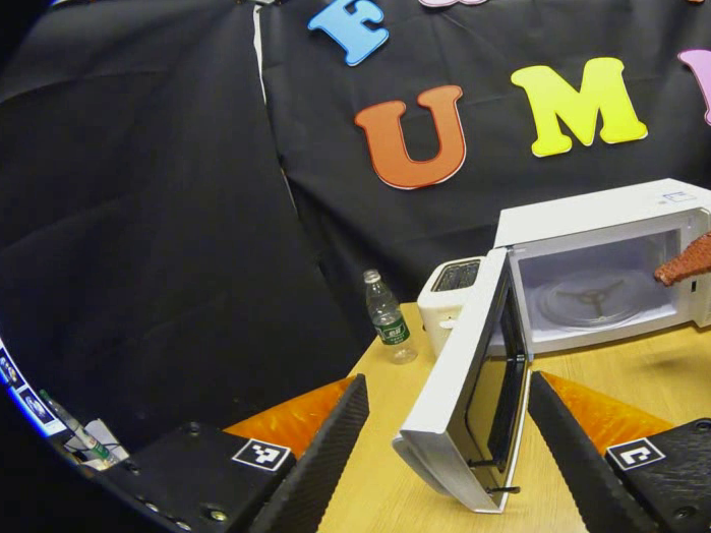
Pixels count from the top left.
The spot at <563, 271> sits 57.8 centimeters from the camera.
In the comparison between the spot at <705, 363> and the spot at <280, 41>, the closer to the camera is the spot at <705, 363>.
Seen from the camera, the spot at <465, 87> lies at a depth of 70.5 centimeters.
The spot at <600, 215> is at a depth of 38.5 centimeters.
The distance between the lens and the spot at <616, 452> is 5.6 centimeters.
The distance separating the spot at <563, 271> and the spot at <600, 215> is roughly 22.8 centimeters.
